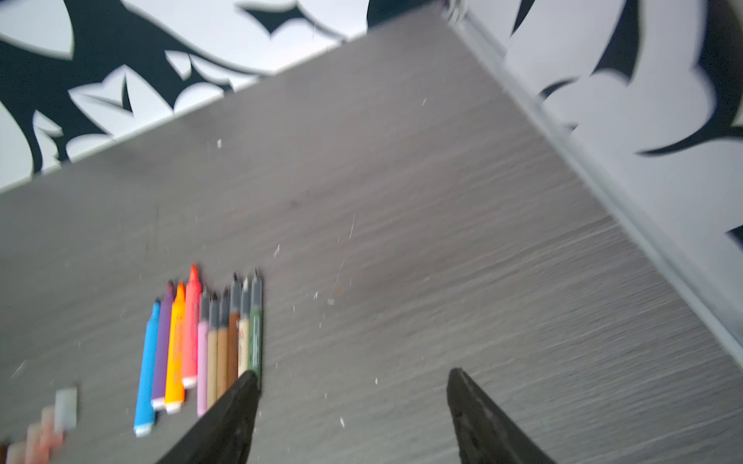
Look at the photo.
Operator: How far must I translate sideways so my jaws align with the green pen located at [256, 292] in inches?
Robot: 4.1 inches left
Operator: Tell me the along-axis distance from the gripper's tips to the green pen located at [256, 292]. I need it in inches.
Robot: 6.5 inches
